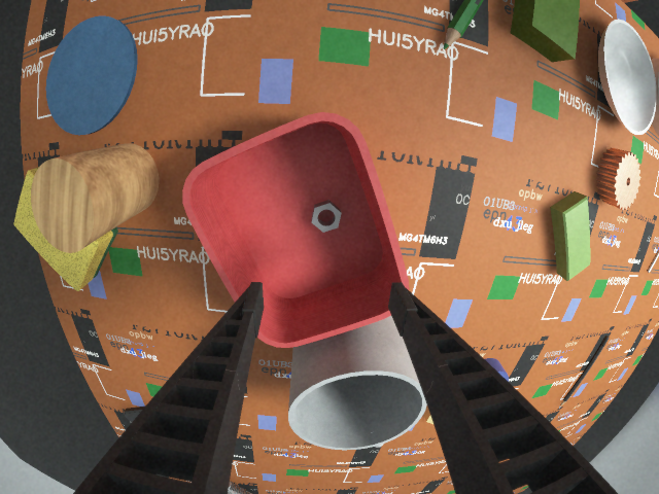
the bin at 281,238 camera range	18.8 cm.
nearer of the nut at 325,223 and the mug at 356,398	The nut.
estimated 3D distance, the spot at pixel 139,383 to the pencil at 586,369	55.2 cm.
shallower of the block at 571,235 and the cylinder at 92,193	The cylinder.
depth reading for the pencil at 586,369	28.3 cm.
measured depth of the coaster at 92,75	13.2 cm.
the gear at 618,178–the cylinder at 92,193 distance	35.4 cm.
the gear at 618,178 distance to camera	16.3 cm.
